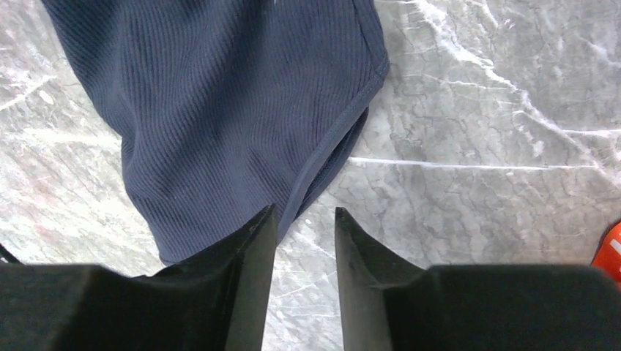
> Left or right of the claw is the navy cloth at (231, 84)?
left
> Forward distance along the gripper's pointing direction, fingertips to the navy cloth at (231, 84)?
5 cm
